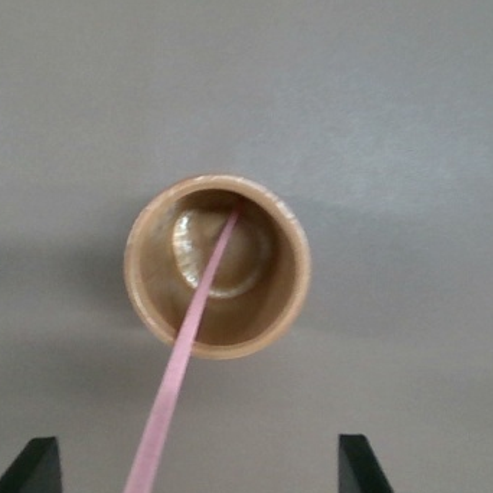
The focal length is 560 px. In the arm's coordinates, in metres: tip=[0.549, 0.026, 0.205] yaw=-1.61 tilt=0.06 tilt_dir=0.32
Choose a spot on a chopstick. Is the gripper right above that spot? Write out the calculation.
Chopstick: pixel (180, 365)
Where the gripper would land: (222, 320)
Offset right in the picture ~ -0.011 m
Offset up in the picture ~ 0.013 m, after correcting for the viewing angle (in raw pixels, the point is below the landing spot)
Picture right, in the arm's axes = (cos(yaw), sin(yaw)) = (cos(-1.61), sin(-1.61)) = (-0.039, -0.999)
Picture up, in the arm's axes = (-sin(yaw), cos(yaw)) = (0.999, -0.039)
Move = offset right * picture right + offset up * picture up = -0.011 * (-0.039, -0.999) + 0.013 * (0.999, -0.039) = (0.013, 0.010) m
Target = tip + move = (0.549, 0.026) + (0.013, 0.010) = (0.562, 0.036) m
Distance to move = sqrt(0.013**2 + 0.010**2) = 0.016 m
Lined up (within 0.02 m)? 0.016 < 0.02, so yes
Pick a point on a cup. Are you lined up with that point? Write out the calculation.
Cup: pixel (291, 289)
Where the gripper would land: (222, 320)
Offset right in the picture ~ 0.036 m
Offset up in the picture ~ 0.036 m
Picture right, in the arm's axes = (cos(yaw), sin(yaw)) = (cos(-1.61), sin(-1.61)) = (-0.039, -0.999)
Picture up, in the arm's axes = (-sin(yaw), cos(yaw)) = (0.999, -0.039)
Move = offset right * picture right + offset up * picture up = 0.036 * (-0.039, -0.999) + 0.036 * (0.999, -0.039) = (0.035, -0.037) m
Target = tip + move = (0.549, 0.026) + (0.035, -0.037) = (0.584, -0.011) m
Distance to move = sqrt(0.035**2 + (-0.037)**2) = 0.051 m
Lined up (within 0.02 m)? 0.051 >= 0.02, so no
